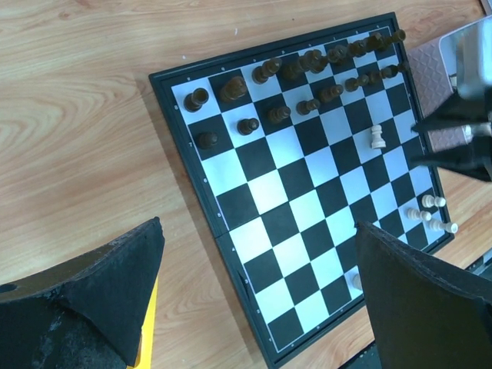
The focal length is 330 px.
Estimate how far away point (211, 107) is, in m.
0.312
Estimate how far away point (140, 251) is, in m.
0.119
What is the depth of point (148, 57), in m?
0.307
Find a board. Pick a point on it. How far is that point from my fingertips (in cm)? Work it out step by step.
Where the fingertips would meet: pixel (258, 226), depth ≈ 14.9 cm
Board: pixel (293, 180), depth ≈ 35.1 cm
Forward = object depth - fingertip depth = 35.1 - 14.9 = 20.2 cm
Right of the fingertips ≈ 3.4 cm
Down from the fingertips ≈ -2.5 cm
Distance = sqrt(forward^2 + right^2 + down^2) = sqrt(20.2^2 + 3.4^2 + (-2.5)^2) = 20.6 cm
